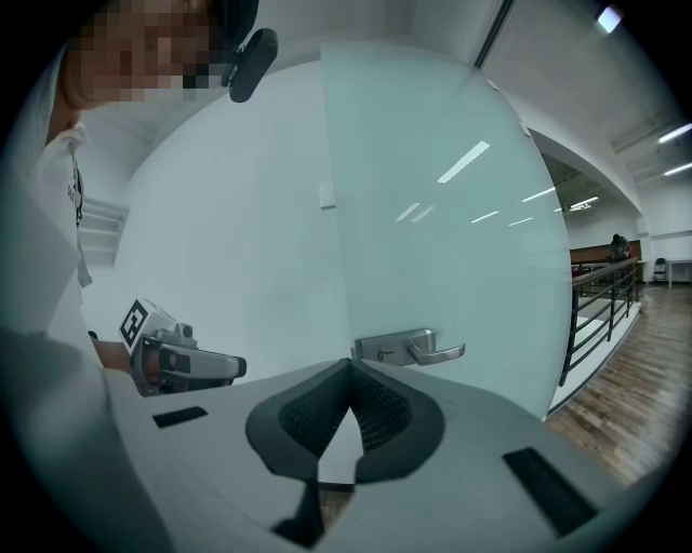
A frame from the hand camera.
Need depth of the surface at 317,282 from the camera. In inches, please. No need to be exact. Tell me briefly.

19 inches, roughly.

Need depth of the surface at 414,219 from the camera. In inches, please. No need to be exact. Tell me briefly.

13 inches, roughly.

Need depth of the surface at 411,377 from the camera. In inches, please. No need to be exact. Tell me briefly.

3 inches, roughly.

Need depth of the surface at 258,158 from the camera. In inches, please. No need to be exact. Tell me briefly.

20 inches, roughly.

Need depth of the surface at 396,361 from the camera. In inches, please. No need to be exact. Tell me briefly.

13 inches, roughly.

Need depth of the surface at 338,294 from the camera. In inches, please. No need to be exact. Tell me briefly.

19 inches, roughly.

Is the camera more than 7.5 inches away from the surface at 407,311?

Yep.

